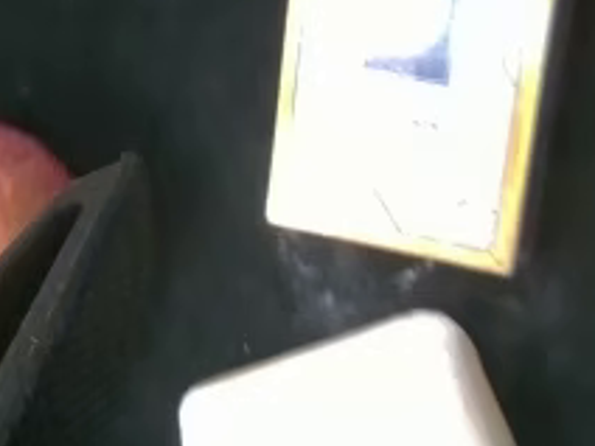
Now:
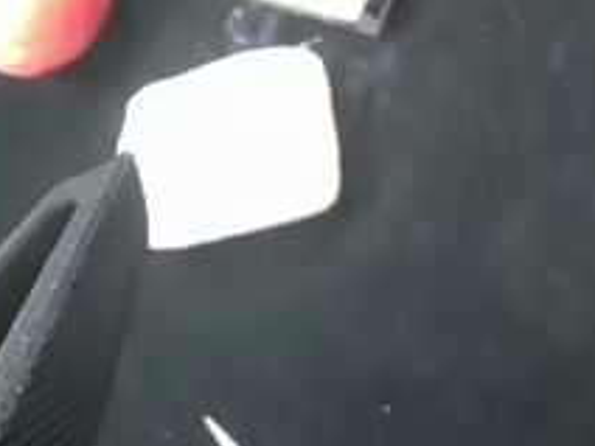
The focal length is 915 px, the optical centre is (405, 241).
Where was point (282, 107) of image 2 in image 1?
[419, 408]
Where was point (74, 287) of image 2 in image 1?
on the gripper
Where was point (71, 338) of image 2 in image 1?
on the gripper
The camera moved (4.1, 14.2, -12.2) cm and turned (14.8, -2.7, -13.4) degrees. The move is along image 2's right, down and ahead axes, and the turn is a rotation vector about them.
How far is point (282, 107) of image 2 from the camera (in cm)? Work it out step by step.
In image 1: (419, 408)
Lens distortion: small
Without the rotation = (419, 408) rotated by (-14.8, 2.7, 13.4) degrees = (393, 672)
Shift in y = 672 - 107 = 565 px
Pixels from centre = 672 - 241 = 431 px
Depth = (focal length · move down - pixels from centre · move ahead) / shift = (915 · 14.2 - 431 · (-12.2)) / 565 = (12993 - (-5258.2)) / 565 = 18251.2 / 565 = 32.3 cm
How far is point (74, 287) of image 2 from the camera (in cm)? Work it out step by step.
In image 1: it moves with the camera, so can't triangulate
Depth ≈ 10.1 cm
